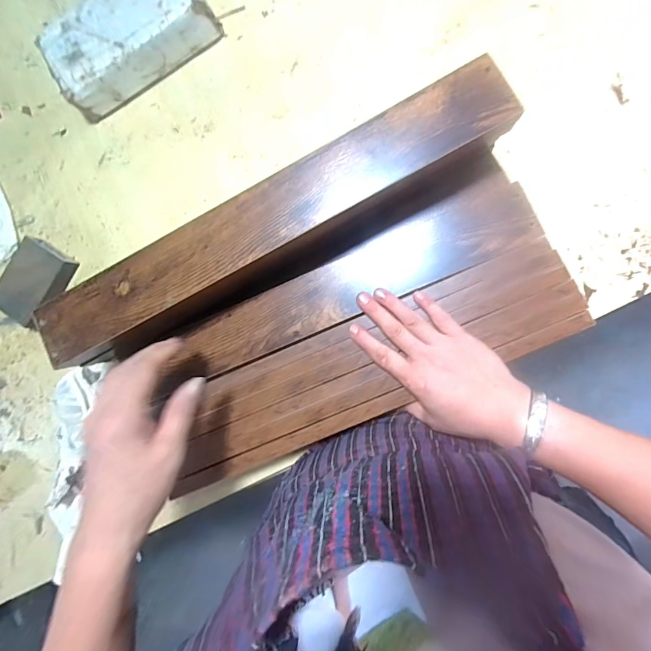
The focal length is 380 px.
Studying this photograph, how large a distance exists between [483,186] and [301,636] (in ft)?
1.259

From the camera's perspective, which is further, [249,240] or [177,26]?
[177,26]

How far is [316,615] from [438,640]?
0.069 metres

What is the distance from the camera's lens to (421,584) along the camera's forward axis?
0.202 metres

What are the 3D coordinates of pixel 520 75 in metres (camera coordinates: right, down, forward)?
(0.231, -0.295, 0.408)

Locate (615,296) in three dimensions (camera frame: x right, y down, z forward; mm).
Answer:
(317, -33, 399)

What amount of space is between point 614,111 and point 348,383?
42.5 cm

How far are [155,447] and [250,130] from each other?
1.229 ft

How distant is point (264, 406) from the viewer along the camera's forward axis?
1.370ft

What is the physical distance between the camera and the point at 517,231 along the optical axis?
1.177ft

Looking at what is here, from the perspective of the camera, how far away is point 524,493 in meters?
0.226

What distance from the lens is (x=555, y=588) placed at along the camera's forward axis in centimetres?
17.8

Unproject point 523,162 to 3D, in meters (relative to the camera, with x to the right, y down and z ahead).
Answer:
(0.230, -0.189, 0.410)

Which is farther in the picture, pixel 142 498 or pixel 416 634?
pixel 142 498

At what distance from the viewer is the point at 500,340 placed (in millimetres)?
369

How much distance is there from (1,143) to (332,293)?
0.514 m

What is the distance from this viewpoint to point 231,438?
423 millimetres

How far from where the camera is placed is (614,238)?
1.304ft

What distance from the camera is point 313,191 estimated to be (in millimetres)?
315

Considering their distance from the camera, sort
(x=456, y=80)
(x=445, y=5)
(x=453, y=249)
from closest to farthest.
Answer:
(x=456, y=80), (x=453, y=249), (x=445, y=5)

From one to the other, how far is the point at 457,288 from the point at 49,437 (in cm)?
54.7

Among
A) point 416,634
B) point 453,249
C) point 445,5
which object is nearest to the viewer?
point 416,634

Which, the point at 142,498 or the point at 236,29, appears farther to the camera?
the point at 236,29
